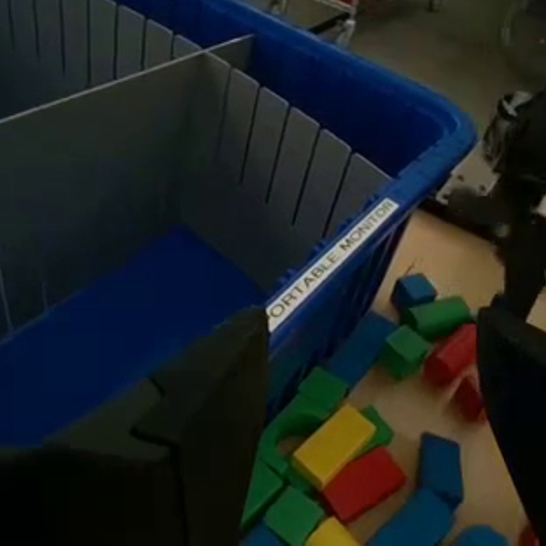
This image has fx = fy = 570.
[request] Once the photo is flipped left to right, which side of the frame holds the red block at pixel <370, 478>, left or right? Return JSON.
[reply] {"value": "left"}
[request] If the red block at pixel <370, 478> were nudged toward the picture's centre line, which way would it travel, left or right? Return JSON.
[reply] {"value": "left"}
